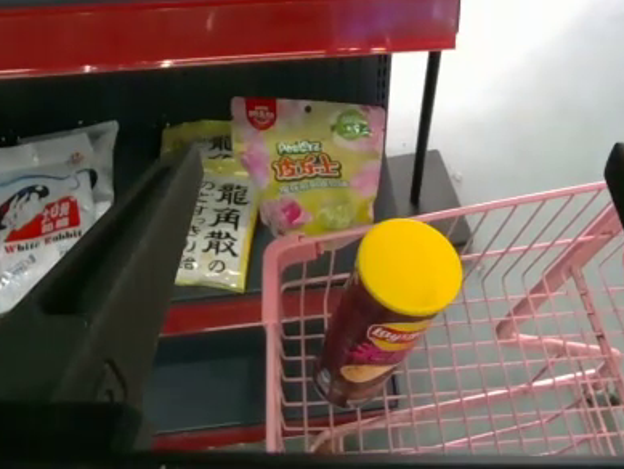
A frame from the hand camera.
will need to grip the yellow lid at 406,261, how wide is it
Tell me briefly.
The width across the yellow lid at 406,261 works out to 0.07 m.
